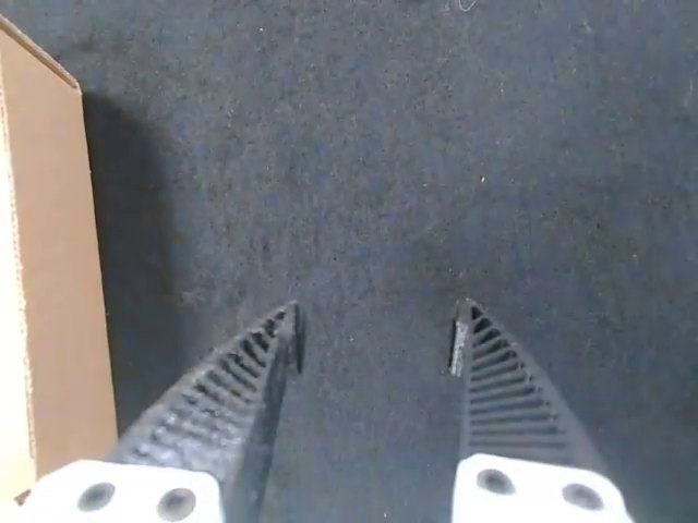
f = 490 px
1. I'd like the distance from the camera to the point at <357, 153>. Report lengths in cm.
19.5cm
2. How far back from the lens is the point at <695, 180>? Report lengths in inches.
7.2in
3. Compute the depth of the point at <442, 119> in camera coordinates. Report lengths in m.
0.194m
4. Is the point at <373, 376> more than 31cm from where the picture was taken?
no
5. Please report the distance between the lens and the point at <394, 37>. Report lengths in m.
0.201m
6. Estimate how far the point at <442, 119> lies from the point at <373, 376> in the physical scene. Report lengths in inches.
4.0in
